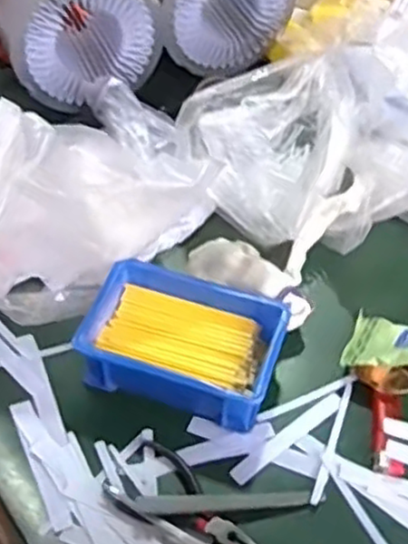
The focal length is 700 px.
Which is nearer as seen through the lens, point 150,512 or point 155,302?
point 150,512

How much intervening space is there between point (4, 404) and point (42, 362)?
0.048 m

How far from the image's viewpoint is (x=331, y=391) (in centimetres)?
55.3

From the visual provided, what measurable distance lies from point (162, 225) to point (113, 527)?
0.767 ft

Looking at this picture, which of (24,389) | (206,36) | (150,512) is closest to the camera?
(150,512)

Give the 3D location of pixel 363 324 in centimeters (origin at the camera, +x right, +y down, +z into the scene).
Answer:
(13.3, 4.5, 58.4)

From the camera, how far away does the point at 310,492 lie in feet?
1.619

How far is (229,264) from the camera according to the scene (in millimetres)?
579

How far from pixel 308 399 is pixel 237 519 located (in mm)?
118

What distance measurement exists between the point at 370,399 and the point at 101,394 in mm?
212

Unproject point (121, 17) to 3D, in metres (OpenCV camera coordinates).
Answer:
(-0.083, -0.253, 0.727)

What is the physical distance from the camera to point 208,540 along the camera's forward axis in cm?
46.4

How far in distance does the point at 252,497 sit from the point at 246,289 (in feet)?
0.541

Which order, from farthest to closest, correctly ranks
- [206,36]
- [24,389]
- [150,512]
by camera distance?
[206,36] → [24,389] → [150,512]

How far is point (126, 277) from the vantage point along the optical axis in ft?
1.862

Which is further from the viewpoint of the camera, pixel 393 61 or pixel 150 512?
pixel 393 61

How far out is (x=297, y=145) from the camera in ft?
2.395

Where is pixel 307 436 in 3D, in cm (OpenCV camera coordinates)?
(7.9, 12.7, 52.5)

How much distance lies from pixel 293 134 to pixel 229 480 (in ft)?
1.238

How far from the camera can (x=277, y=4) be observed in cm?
80.5

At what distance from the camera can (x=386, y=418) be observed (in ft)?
1.745

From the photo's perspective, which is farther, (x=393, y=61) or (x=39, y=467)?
(x=393, y=61)

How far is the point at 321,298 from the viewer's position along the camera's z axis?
61.7cm
